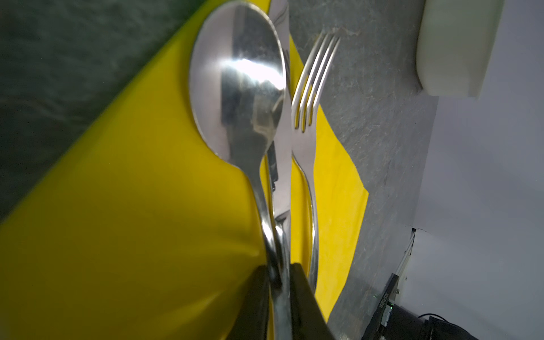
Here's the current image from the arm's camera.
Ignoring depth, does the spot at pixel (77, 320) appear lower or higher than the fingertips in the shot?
lower
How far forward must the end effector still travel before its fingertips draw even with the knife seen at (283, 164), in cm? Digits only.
2.0
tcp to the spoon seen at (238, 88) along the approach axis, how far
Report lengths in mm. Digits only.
5
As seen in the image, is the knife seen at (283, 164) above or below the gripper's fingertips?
above
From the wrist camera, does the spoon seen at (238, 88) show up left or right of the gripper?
left
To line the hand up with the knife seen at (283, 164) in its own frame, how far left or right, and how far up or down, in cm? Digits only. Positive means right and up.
(0.5, 4.8)
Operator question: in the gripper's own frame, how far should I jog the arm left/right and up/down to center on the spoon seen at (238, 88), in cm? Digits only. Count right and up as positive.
(-1.1, 8.1)
